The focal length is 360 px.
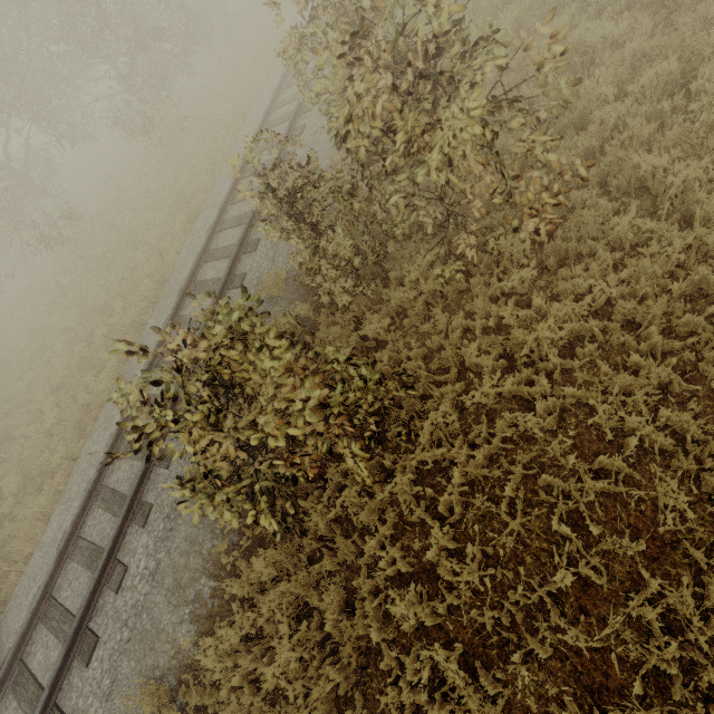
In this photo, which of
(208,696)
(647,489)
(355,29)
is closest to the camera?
(647,489)

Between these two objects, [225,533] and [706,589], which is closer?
[706,589]

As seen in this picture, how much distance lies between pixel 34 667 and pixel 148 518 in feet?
10.5

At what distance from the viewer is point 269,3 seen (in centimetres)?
584

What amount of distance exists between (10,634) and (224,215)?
1061 centimetres

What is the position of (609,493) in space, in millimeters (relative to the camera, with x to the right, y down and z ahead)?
(2892, 1564, 4086)

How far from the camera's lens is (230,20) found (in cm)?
2111

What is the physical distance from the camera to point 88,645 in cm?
588

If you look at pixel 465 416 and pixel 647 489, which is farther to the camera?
pixel 465 416

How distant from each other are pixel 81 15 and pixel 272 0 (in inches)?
466

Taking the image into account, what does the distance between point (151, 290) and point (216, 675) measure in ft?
30.1

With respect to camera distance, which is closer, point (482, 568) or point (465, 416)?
point (482, 568)

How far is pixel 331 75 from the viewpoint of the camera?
4664 mm

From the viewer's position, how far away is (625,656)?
3504 millimetres

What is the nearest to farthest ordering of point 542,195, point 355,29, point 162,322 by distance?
point 542,195 → point 355,29 → point 162,322

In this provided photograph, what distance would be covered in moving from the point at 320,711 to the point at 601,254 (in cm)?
690

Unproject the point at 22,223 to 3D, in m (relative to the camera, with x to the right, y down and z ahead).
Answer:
(-14.04, -5.60, 15.00)

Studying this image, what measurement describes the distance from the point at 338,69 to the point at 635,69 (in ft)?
16.9

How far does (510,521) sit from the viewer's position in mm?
4062

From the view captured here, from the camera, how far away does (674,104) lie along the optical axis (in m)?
5.54

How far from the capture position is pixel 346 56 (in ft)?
15.2

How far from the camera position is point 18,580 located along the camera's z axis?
27.3 feet

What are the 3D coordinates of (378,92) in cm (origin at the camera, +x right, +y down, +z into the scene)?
(30, -361, 486)
